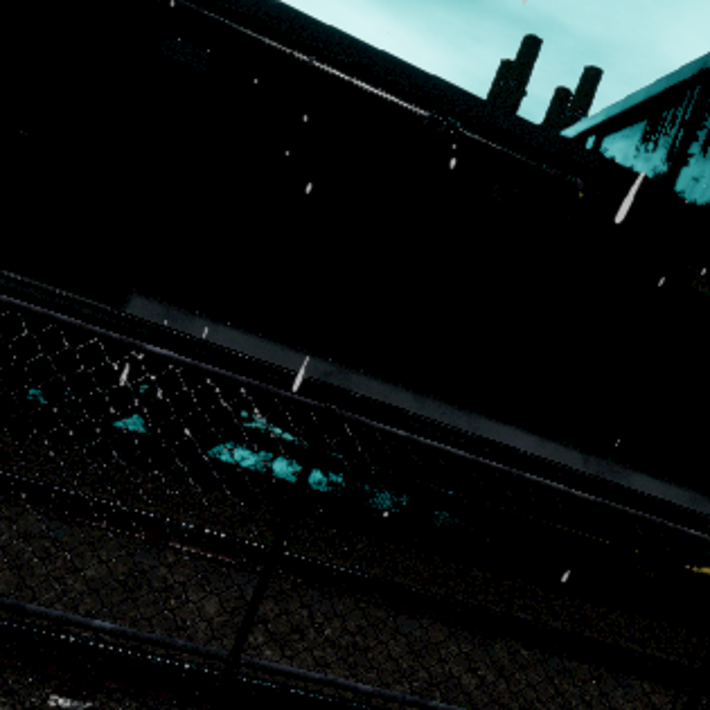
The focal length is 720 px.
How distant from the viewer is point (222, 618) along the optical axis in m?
5.39

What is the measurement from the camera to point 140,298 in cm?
796

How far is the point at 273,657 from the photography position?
508 cm

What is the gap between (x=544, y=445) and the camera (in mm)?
8429

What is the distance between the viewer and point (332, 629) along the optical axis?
5.74 meters

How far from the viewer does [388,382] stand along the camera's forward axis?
8267 mm

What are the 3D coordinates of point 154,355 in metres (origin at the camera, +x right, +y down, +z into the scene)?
(-0.70, -0.01, 2.80)

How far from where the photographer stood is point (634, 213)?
24.9 m

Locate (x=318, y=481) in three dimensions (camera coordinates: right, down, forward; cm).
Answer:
(-40, 166, 985)

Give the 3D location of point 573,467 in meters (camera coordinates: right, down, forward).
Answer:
(2.66, 1.34, 8.40)

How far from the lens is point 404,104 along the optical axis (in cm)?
2398

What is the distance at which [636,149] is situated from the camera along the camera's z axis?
3086 centimetres
